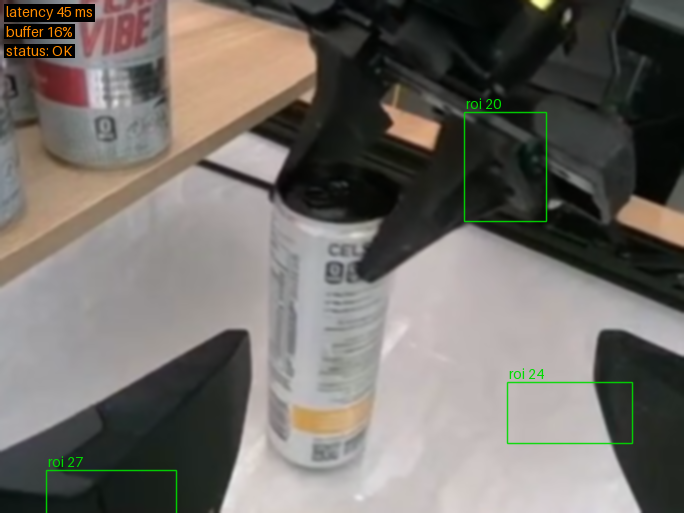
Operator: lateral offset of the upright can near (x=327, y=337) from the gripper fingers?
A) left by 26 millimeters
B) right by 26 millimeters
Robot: A
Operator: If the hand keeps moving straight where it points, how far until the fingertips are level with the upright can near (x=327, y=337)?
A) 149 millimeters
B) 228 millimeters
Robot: A
